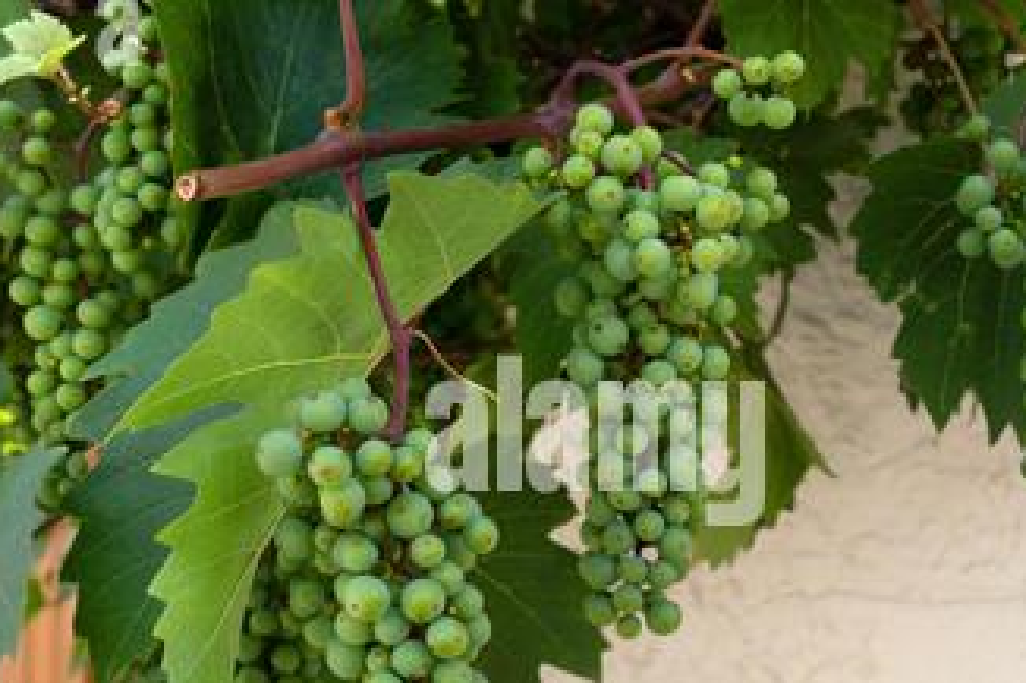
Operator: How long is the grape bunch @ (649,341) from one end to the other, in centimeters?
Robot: Around 15.5 centimeters
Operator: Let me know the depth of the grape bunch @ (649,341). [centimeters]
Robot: Around 83.1 centimeters
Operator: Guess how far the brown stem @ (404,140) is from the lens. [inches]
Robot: Around 35.1 inches
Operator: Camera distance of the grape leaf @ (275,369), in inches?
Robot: Around 32.2 inches
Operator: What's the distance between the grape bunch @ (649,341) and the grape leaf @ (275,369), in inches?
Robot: Around 4.4 inches
